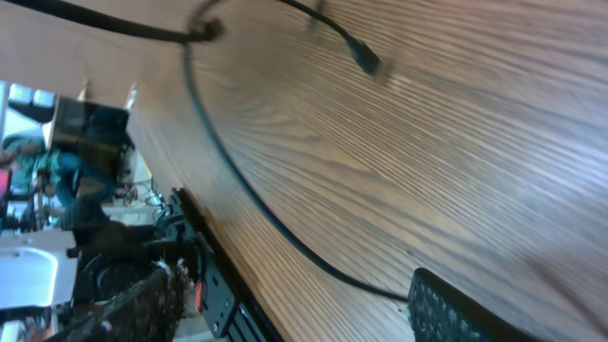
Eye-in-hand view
Depth estimate for the small plug seen at (366,58), please. [centimeters] Number only. 27.5
Does the end effector have to travel left to line up with the small plug seen at (366,58)? Write 1 for yes and 0 for no. 0
For pointing straight at the small plug seen at (366,58), is the needed shift up or down in the camera frame? up
